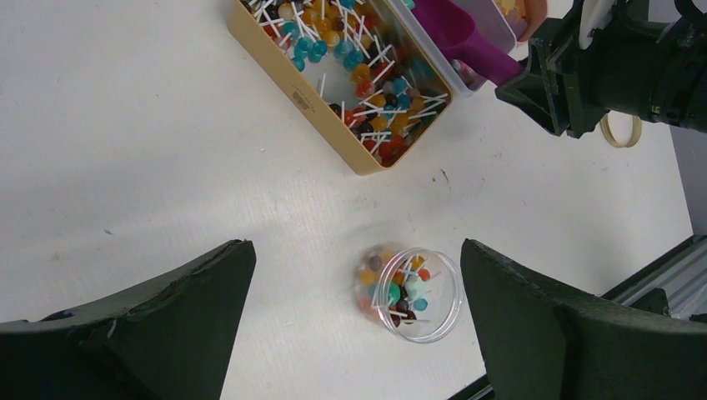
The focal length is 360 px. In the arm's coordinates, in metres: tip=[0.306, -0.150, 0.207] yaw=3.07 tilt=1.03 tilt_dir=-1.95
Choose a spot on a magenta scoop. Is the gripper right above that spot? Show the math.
Magenta scoop: at (448, 22)
Spot straight below the gripper: (260, 239)
Offset right in the picture: about 0.164 m
Offset up in the picture: about 0.211 m
Picture right, in the arm's axes = (cos(yaw), sin(yaw)) = (cos(3.07), sin(3.07)) = (-0.997, 0.072)
Picture up, in the arm's axes = (-sin(yaw), cos(yaw)) = (-0.072, -0.997)
Move = offset right * picture right + offset up * picture up = 0.164 * (-0.997, 0.072) + 0.211 * (-0.072, -0.997) = (-0.179, -0.199) m
New position = tip + move = (0.306, -0.150) + (-0.179, -0.199) = (0.127, -0.349) m
Length of the move = sqrt((-0.179)^2 + (-0.199)^2) = 0.268 m
Lined up (within 0.02 m)? 0.268 >= 0.02, so no
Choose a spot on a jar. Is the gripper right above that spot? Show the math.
Jar: at (408, 287)
Spot straight below the gripper: (260, 239)
Offset right in the picture: about 0.132 m
Offset up in the picture: about -0.047 m
Picture right, in the arm's axes = (cos(yaw), sin(yaw)) = (cos(3.07), sin(3.07)) = (-0.997, 0.072)
Picture up, in the arm's axes = (-sin(yaw), cos(yaw)) = (-0.072, -0.997)
Move = offset right * picture right + offset up * picture up = 0.132 * (-0.997, 0.072) + (-0.047) * (-0.072, -0.997) = (-0.128, 0.056) m
New position = tip + move = (0.306, -0.150) + (-0.128, 0.056) = (0.178, -0.094) m
Length of the move = sqrt((-0.128)^2 + 0.056^2) = 0.140 m
Lined up (within 0.02 m)? 0.140 >= 0.02, so no
